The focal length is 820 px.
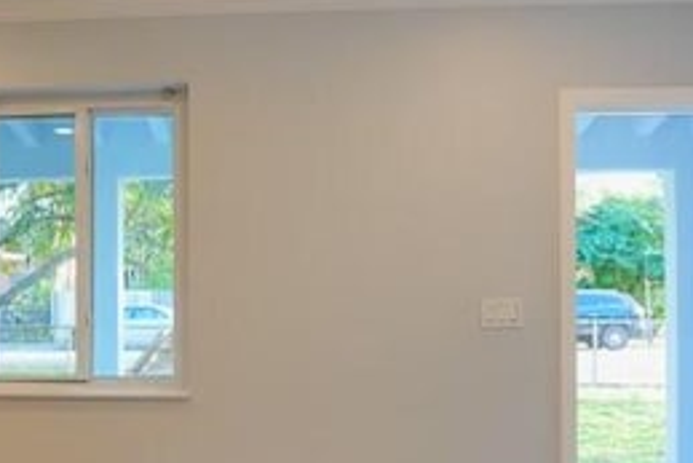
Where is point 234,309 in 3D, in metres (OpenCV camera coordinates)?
(-0.48, 0.33, 3.38)

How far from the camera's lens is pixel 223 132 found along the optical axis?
3.44m

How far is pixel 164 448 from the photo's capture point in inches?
131

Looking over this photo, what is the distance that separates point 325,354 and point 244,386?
1.19ft

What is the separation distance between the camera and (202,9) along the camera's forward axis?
11.3ft

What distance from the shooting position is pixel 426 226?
345 cm

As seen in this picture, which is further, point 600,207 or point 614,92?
point 600,207

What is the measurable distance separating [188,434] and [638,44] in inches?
96.0

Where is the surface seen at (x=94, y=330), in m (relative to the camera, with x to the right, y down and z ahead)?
(-1.14, 0.44, 3.51)

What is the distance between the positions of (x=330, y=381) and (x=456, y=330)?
1.82 feet

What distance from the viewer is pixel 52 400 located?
335 cm

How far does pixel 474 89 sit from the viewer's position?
3.52 meters

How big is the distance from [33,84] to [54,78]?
0.10 m

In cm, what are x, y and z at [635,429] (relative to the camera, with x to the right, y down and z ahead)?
(251, 178, 761)

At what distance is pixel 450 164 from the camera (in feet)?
11.4

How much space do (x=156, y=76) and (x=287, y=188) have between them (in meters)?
0.74

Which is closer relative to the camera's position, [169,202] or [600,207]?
[169,202]

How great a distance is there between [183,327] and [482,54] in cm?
169

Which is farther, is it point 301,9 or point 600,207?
point 600,207

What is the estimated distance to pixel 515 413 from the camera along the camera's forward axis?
3.42 meters

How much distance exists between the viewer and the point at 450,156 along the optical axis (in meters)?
3.49
